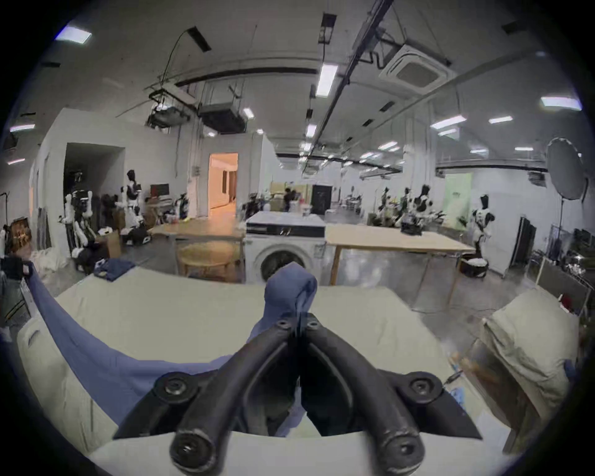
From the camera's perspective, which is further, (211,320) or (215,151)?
(215,151)

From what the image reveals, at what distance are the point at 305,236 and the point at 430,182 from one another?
636.7cm

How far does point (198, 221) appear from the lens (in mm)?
1687

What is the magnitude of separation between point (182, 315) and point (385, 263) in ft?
10.46

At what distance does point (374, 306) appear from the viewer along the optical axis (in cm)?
76.3

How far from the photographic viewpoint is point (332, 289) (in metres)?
0.92

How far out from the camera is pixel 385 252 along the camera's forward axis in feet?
11.60

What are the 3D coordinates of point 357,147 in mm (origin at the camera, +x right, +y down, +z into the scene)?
(2941, -4436, 7640)

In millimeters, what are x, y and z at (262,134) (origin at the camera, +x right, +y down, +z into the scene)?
(-1214, -3645, 5457)

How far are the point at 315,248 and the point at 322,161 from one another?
7.32m

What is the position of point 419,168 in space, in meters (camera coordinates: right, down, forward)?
(4.288, -2.455, 4.936)

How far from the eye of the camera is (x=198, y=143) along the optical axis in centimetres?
506.1

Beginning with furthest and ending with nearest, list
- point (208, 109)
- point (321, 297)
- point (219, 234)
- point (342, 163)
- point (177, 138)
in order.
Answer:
point (342, 163) > point (177, 138) > point (208, 109) > point (219, 234) > point (321, 297)

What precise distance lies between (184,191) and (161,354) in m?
5.99

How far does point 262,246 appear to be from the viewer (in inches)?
49.61

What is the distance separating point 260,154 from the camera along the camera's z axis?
562.8cm

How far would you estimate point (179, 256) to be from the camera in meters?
1.51

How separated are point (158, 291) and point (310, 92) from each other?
768.2 cm

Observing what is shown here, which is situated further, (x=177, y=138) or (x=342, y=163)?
(x=342, y=163)

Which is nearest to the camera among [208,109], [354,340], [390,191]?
[354,340]

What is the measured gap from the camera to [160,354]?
1.248 feet

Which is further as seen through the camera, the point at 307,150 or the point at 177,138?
the point at 307,150

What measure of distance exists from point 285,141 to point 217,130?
148.87 inches
